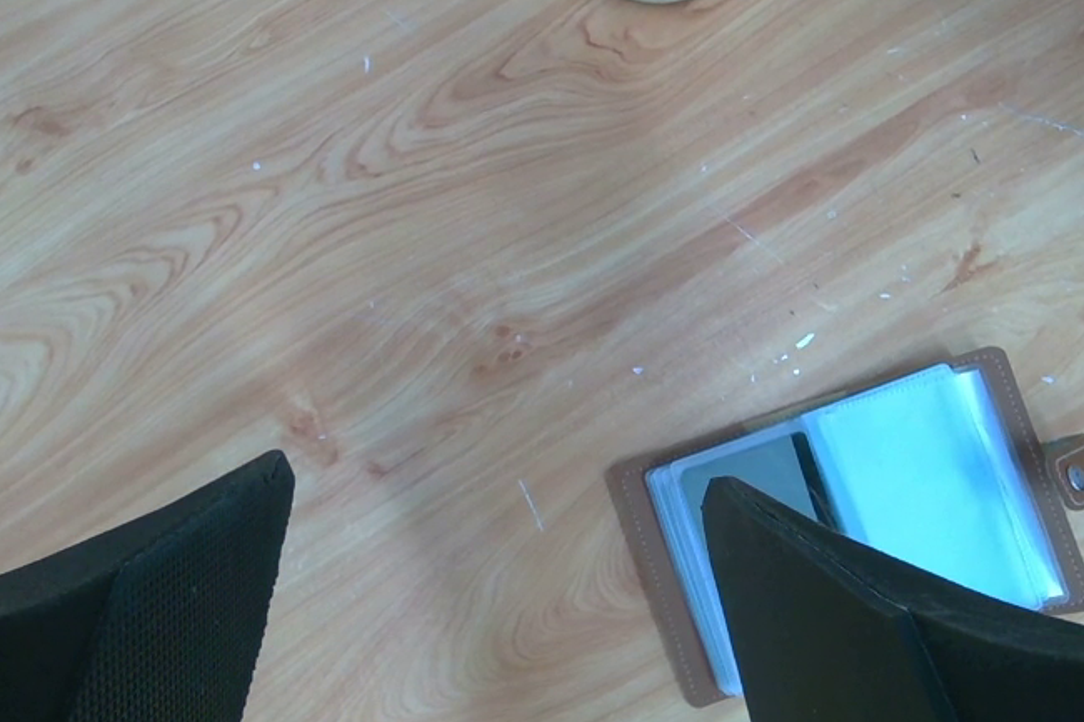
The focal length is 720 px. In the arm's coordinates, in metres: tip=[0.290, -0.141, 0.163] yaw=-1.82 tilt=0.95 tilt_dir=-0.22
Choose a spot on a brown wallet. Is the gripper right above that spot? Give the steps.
Brown wallet: at (1063, 469)
Going straight down, the gripper lands at: (516, 461)
Error right in the image ≈ 0.196 m
Error up in the image ≈ 0.001 m
Image right, in the arm's axes = (cos(yaw), sin(yaw)) = (cos(-1.82), sin(-1.82)) = (-0.247, -0.969)
Image up, in the arm's axes = (-sin(yaw), cos(yaw)) = (0.969, -0.247)
Move = error right * image right + error up * image up = 0.196 * (-0.247, -0.969) + 0.001 * (0.969, -0.247) = (-0.047, -0.190) m
New position = tip + move = (0.290, -0.141) + (-0.047, -0.190) = (0.243, -0.331) m
Length of the move = sqrt((-0.047)^2 + (-0.190)^2) = 0.196 m
Lined up (within 0.02 m)? 0.196 >= 0.02, so no
